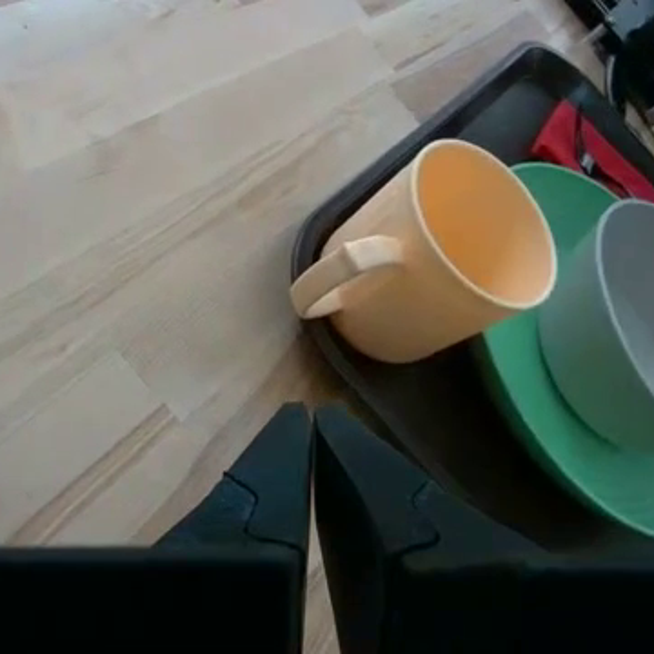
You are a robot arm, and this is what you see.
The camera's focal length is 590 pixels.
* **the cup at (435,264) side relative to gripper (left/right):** right
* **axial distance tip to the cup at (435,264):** 145 mm
